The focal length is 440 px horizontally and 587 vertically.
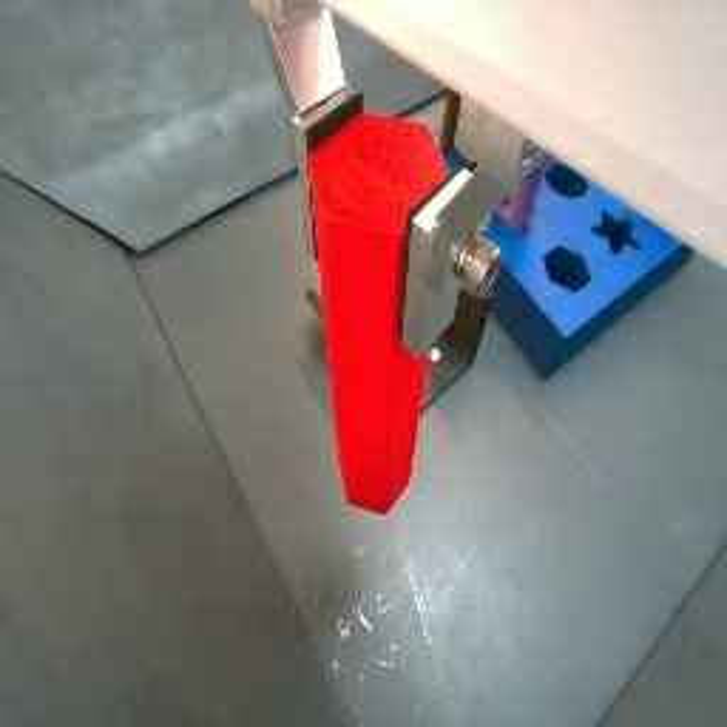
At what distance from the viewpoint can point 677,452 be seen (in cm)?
37.8

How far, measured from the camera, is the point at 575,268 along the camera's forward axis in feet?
1.37

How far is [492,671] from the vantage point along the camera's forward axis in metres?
0.30

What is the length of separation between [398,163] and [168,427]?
27.8 cm

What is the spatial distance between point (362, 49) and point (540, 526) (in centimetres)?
46.1

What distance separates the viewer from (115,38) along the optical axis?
43.8cm

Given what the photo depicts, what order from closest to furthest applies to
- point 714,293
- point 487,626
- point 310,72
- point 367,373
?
point 310,72 < point 367,373 < point 487,626 < point 714,293

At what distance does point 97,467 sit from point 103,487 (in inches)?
0.49

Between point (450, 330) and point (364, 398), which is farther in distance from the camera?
point (450, 330)

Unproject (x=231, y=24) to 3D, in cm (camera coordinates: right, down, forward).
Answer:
(-13.6, -28.0, 48.2)

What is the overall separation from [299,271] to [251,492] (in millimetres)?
184

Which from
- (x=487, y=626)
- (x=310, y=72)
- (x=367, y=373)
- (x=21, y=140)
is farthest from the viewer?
(x=21, y=140)

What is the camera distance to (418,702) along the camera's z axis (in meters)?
0.29

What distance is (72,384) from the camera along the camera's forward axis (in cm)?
30.7

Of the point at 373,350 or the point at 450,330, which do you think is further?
the point at 450,330

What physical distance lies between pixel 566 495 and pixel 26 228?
489mm

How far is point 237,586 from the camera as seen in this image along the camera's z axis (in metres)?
0.29

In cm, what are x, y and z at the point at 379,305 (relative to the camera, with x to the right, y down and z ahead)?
(0.7, -1.3, 12.8)

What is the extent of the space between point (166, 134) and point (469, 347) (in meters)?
0.35

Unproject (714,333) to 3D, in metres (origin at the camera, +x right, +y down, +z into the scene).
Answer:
(0.356, -0.022, 0.435)

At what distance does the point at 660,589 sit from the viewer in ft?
1.08

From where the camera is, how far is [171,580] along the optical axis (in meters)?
0.26

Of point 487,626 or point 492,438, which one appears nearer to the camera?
point 487,626
